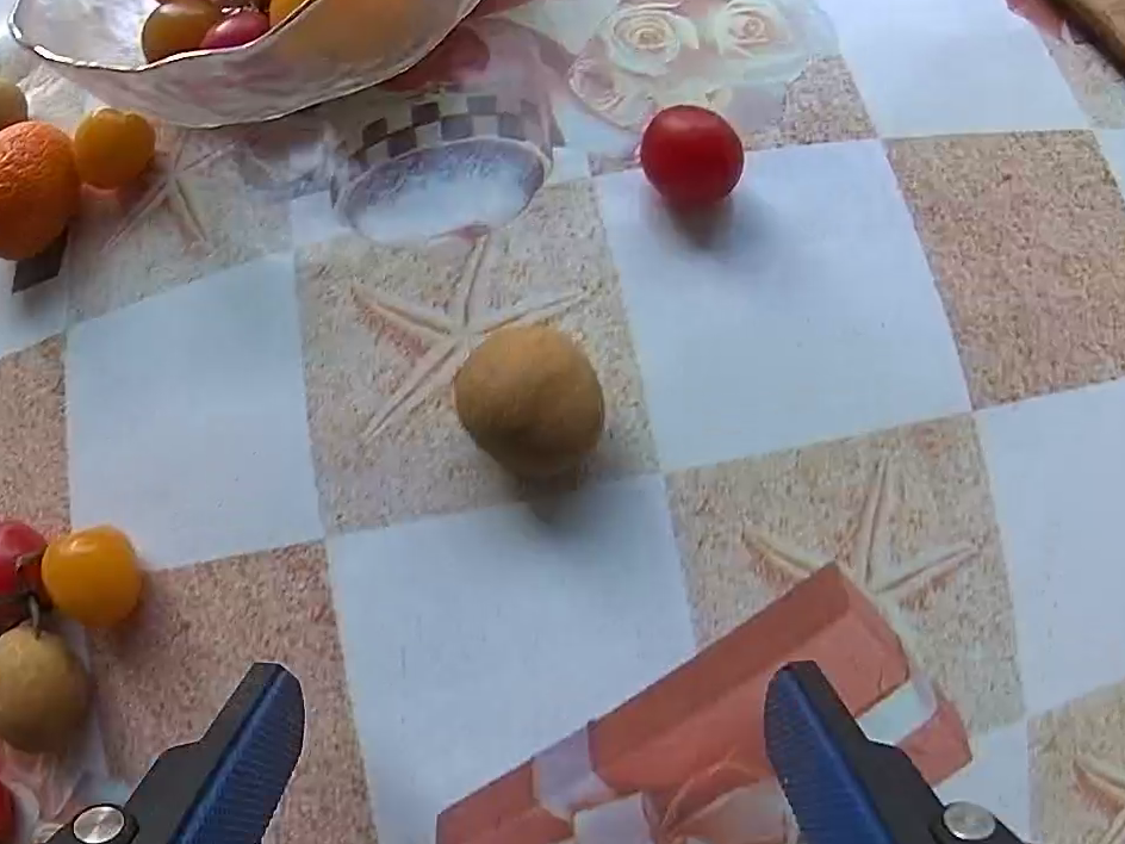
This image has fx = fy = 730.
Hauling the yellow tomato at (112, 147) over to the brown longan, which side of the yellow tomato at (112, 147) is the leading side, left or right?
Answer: right
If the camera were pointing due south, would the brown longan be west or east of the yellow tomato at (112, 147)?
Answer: west
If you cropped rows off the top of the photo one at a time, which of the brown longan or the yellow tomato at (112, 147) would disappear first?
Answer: the yellow tomato
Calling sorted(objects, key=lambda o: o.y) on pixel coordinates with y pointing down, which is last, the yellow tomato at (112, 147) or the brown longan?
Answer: the brown longan
